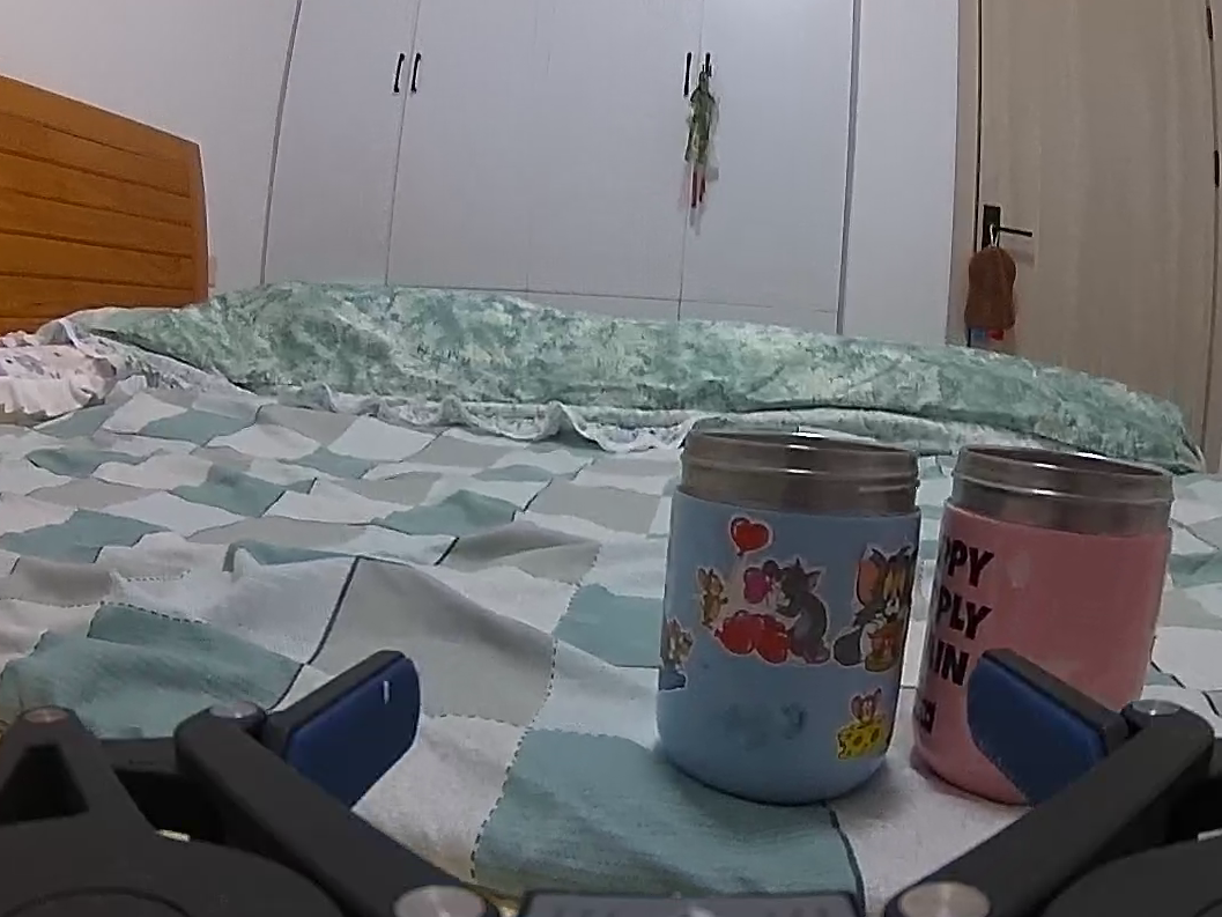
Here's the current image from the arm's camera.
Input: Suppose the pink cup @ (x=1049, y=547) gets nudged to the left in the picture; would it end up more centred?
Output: yes
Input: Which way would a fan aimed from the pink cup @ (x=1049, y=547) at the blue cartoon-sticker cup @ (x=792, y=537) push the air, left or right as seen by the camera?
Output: left
